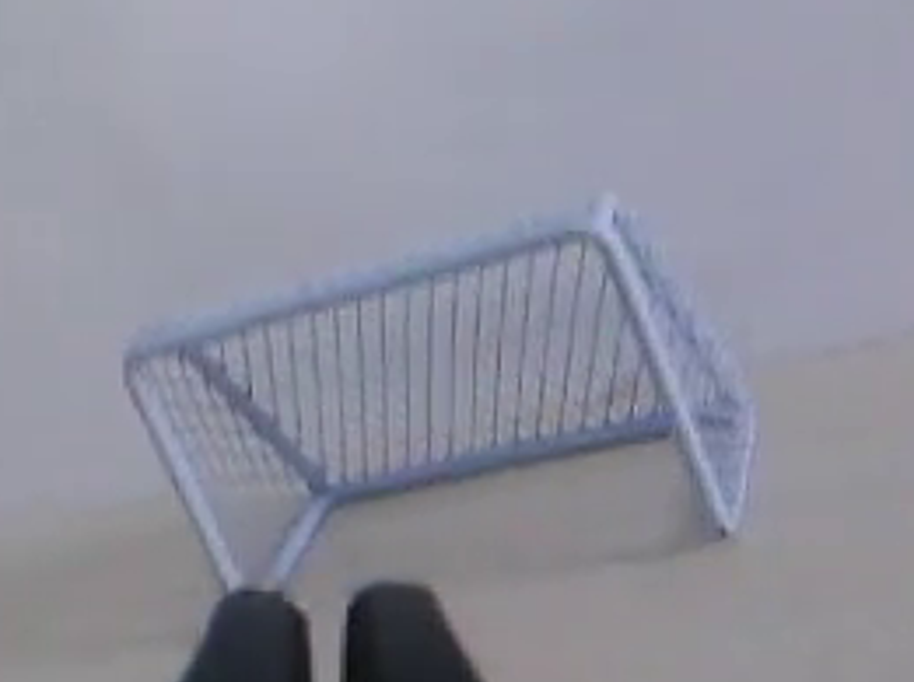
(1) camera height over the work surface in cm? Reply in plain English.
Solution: It's 31.4 centimeters up.
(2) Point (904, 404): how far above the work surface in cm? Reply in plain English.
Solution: It's 0.0 centimeters up.
